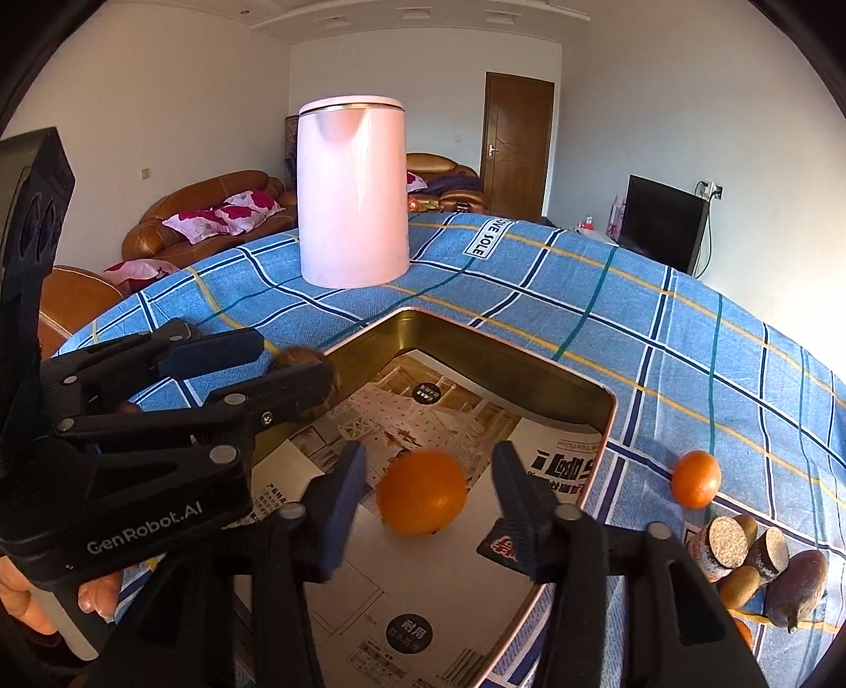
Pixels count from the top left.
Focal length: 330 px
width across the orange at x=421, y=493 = 4 cm
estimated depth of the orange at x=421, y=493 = 12 cm
